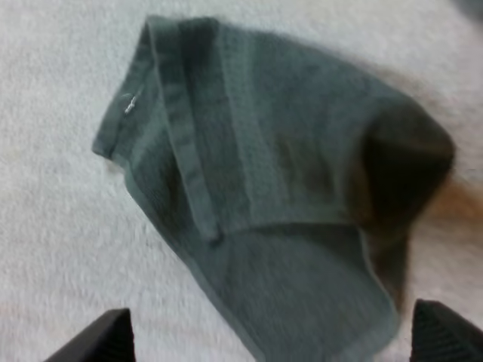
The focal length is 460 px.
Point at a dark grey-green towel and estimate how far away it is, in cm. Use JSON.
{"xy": [270, 158], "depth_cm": 28.9}
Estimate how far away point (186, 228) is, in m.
0.341
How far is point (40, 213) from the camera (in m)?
0.390
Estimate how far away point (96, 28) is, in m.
0.368
